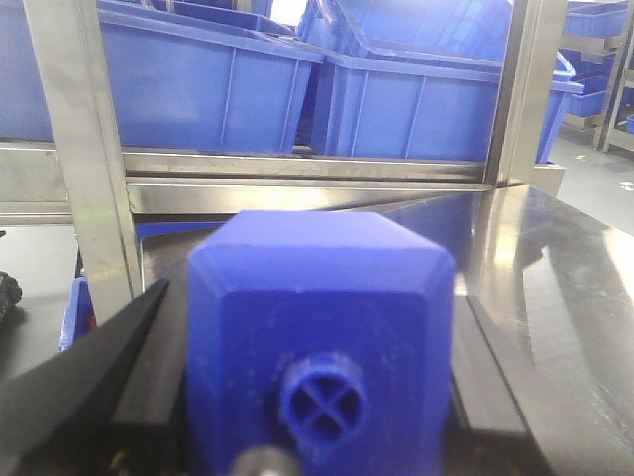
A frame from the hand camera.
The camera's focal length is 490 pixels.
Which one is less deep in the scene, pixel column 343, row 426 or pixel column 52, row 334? pixel column 343, row 426
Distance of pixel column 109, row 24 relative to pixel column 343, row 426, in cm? approximately 63.3 cm
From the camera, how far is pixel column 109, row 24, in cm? approximately 59.5 cm
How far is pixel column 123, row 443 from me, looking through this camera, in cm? approximately 7.0 cm
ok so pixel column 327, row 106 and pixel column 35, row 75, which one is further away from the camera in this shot pixel column 327, row 106
